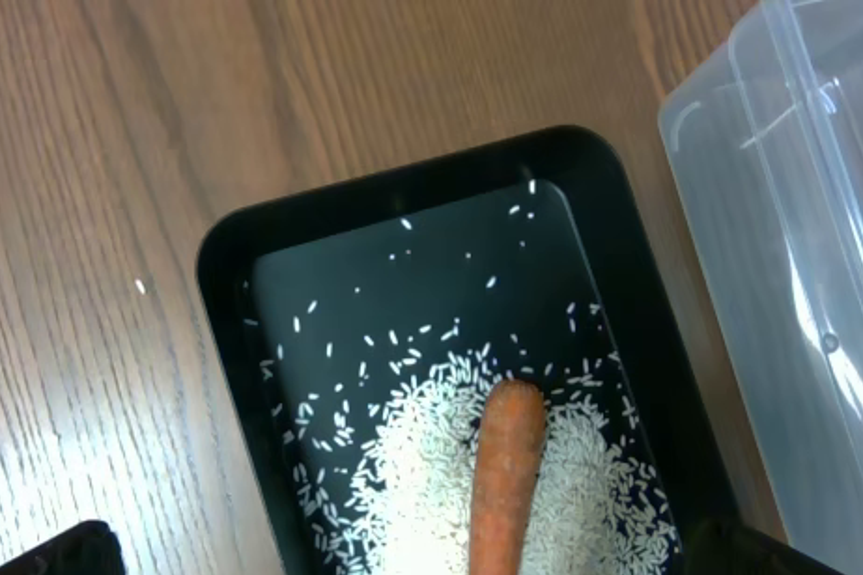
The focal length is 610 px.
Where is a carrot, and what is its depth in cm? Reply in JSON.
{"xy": [514, 413], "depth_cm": 25.9}
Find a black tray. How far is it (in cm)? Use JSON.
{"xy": [318, 243], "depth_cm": 28.1}
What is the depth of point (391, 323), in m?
0.282
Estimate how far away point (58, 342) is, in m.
0.265
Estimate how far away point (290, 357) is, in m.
0.275
